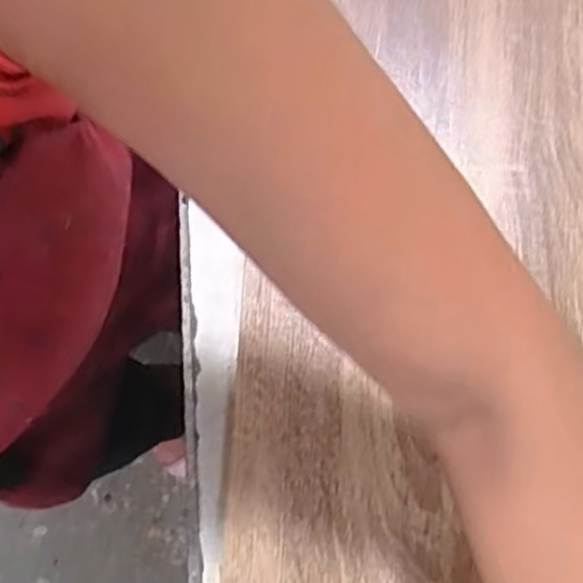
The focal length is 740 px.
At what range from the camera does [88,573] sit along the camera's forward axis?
1356 millimetres

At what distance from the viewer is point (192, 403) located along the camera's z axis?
1.717 feet

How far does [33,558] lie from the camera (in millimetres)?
1369

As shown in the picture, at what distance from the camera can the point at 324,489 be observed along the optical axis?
449 mm

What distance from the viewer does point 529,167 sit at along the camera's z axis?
472 millimetres

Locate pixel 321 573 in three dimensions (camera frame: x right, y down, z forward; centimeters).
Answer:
(2.0, 16.3, 44.1)

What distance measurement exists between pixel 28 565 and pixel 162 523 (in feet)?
0.800

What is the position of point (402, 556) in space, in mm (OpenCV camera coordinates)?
(67, 154, 440)

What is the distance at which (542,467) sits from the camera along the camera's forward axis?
0.858 ft

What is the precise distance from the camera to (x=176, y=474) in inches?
53.25

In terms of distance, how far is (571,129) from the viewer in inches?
18.66

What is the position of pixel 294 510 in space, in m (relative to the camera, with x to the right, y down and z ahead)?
(0.004, 0.129, 0.449)

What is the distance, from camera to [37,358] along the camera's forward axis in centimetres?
29.7

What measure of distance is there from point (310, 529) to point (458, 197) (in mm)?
273
